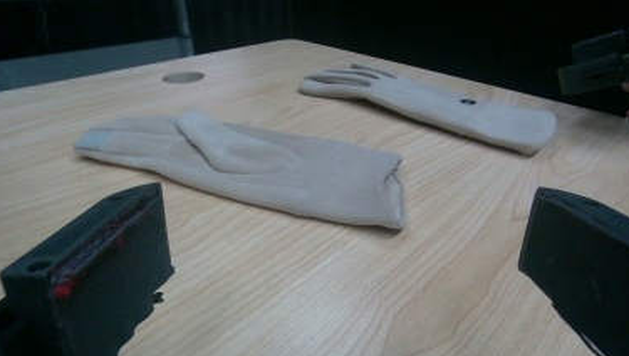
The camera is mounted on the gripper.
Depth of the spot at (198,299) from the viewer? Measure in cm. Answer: about 16.1 centimetres
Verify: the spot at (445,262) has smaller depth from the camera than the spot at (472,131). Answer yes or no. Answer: yes
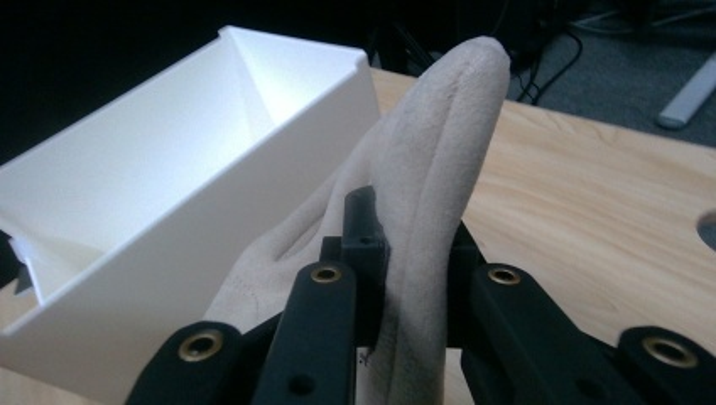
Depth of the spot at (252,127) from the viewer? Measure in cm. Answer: about 46.0 centimetres
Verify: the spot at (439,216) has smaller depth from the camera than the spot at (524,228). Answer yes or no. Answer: yes
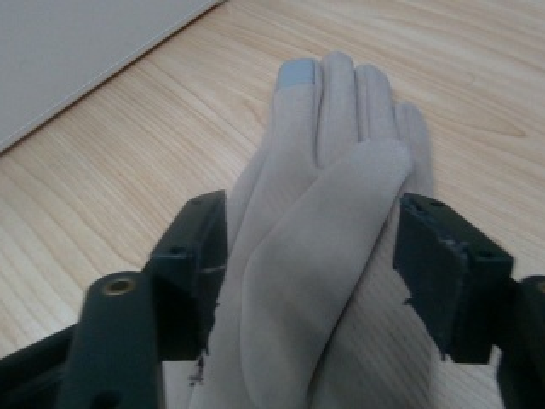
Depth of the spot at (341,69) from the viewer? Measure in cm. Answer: about 18.8 centimetres
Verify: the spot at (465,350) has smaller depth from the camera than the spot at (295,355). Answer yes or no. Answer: yes
